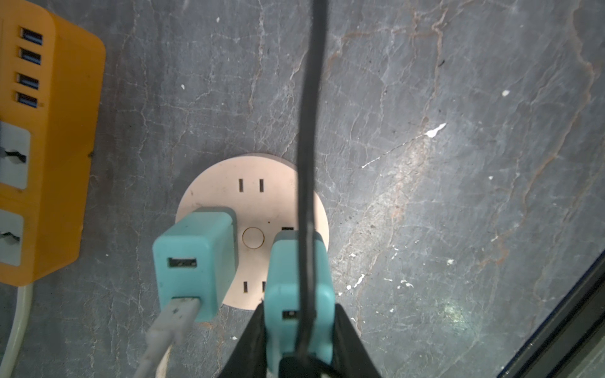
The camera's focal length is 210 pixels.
distance from the teal plug at pixel (293, 279) to the grey lead at pixel (170, 323), in centimeters? -> 5.2 cm
Which of these is closer to the viewer: the round pink socket at pixel (262, 196) or the grey lead at pixel (170, 323)? -> the grey lead
Measure the round pink socket at pixel (262, 196) to the spot at pixel (241, 20), straight line. In centimeters, please. -> 10.9 cm
Distance of the teal plug at pixel (293, 279) from camera < 6 cm? Write 1 for yes and 0 for no. -> 0
Depth estimate for the spot at pixel (201, 150), please. In centimeters, please. -> 15.4 cm
How far is the spot at pixel (353, 89) from the spot at pixel (482, 140), in centimeters? -> 10.5 cm
